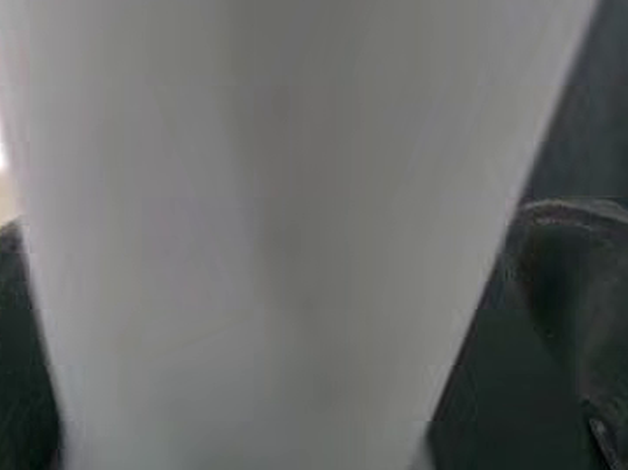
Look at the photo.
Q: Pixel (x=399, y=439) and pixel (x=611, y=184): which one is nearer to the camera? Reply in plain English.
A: Pretty sure it's pixel (x=399, y=439).
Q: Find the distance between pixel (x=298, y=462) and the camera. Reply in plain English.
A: That's 6.2 centimetres.
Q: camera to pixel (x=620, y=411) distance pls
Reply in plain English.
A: I'd say 7.4 centimetres.
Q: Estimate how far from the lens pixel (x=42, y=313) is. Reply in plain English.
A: It's about 6.4 centimetres away.
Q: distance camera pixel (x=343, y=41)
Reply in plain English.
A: Depth: 4.7 centimetres.
